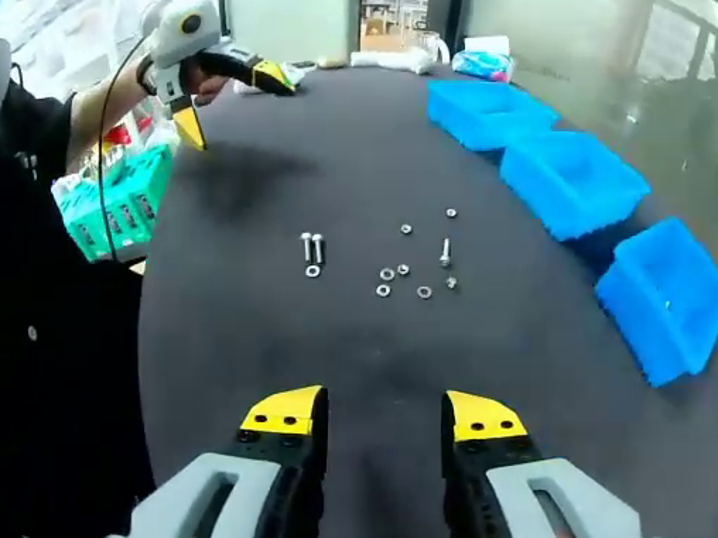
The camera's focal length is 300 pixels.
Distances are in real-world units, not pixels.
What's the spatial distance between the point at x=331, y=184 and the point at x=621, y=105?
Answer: roughly 0.523 meters
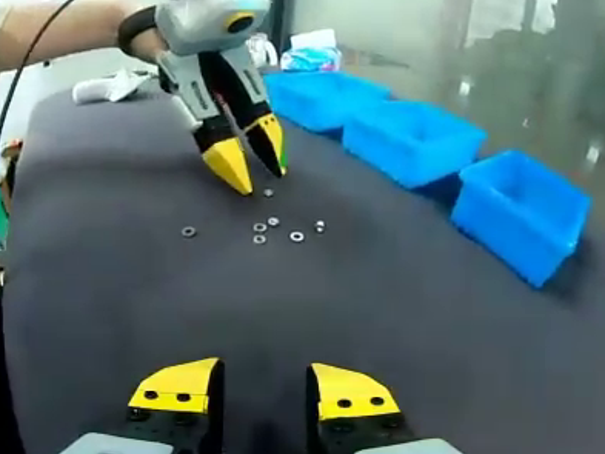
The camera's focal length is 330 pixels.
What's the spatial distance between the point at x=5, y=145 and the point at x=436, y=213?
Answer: roughly 1.994 meters
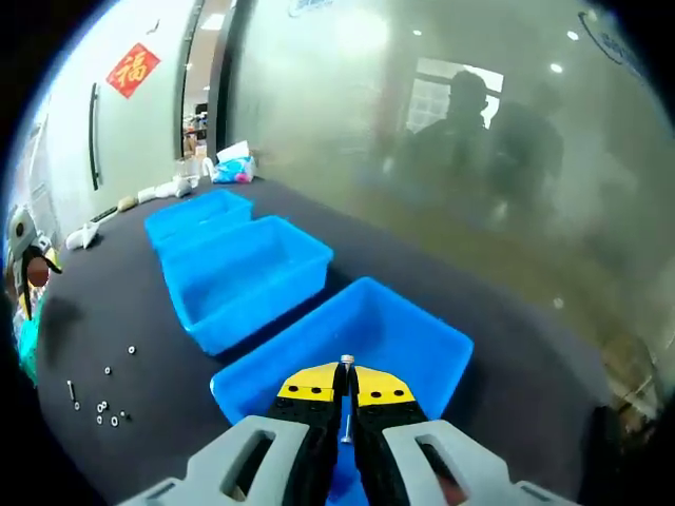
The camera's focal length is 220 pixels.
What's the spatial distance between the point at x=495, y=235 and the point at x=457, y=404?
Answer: roughly 0.249 meters
